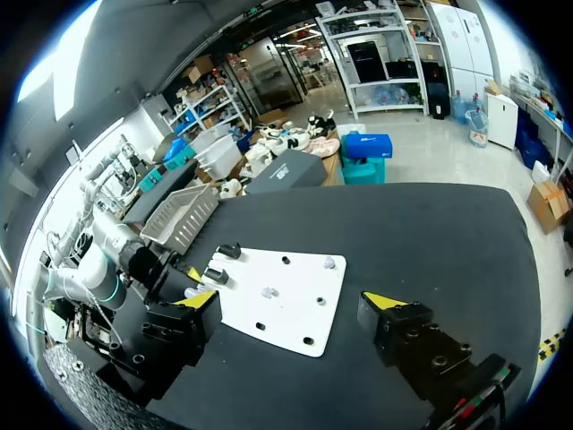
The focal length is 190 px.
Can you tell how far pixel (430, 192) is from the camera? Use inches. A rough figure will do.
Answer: It's about 12 inches away.
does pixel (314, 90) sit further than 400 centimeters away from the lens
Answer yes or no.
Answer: Yes
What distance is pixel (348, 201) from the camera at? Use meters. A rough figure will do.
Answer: Approximately 0.37 meters.
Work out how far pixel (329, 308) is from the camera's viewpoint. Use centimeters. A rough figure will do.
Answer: About 24 centimeters.
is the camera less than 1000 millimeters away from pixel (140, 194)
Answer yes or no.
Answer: No
